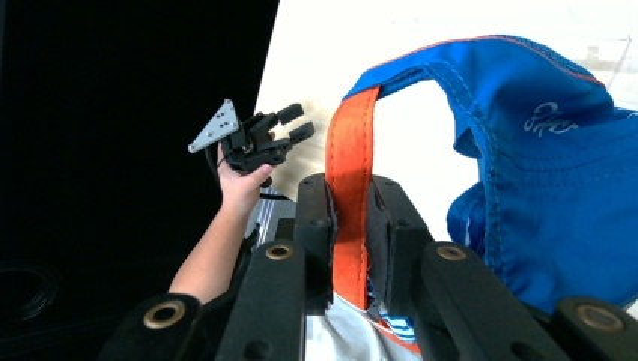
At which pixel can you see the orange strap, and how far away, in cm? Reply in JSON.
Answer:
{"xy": [351, 187], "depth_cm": 10.5}

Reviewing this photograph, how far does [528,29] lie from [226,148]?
1.236 ft

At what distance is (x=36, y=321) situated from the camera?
1156 mm

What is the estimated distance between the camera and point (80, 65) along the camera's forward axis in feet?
3.232

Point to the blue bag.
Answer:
(542, 181)

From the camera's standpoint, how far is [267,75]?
0.652 metres

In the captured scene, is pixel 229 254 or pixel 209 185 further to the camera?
pixel 209 185

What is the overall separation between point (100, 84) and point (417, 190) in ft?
3.549

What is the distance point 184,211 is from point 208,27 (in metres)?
0.745

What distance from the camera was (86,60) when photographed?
3.249ft

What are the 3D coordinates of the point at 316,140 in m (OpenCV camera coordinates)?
(-0.003, -0.065, 0.540)

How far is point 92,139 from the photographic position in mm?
1078

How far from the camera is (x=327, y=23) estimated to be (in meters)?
0.537

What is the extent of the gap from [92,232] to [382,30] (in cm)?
124.0

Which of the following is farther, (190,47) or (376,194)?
(190,47)

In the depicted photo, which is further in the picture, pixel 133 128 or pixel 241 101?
pixel 241 101

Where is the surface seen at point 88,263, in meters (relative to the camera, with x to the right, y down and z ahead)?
(-0.863, 0.314, 1.216)

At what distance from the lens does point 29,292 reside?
111.0cm

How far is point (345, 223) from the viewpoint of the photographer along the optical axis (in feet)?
0.364
